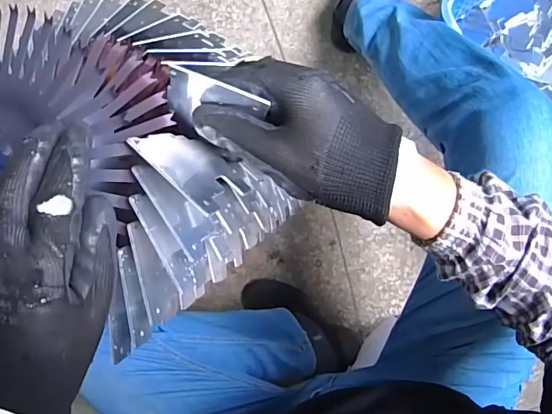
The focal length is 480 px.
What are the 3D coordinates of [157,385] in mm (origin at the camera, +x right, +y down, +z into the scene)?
(-149, 240, 591)

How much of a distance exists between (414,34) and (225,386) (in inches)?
21.64

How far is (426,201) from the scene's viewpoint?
0.300 metres

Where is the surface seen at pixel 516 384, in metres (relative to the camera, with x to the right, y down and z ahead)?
(0.299, 0.206, 0.492)

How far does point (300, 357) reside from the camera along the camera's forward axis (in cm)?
76.8

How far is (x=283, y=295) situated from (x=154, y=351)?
38.2cm

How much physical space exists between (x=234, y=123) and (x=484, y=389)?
41.4cm

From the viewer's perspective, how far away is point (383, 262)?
913mm

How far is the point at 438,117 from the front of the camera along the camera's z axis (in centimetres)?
55.4

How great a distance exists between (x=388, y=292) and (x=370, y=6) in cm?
52.2

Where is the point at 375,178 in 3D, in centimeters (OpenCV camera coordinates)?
(6.1, -1.7, 28.7)

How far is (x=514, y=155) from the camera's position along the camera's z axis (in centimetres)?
44.0

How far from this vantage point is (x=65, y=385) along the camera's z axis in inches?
9.48

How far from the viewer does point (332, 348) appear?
2.641ft

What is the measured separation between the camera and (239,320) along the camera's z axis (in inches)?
30.26

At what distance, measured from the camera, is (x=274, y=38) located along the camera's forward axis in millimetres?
895

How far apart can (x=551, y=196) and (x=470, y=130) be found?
115mm
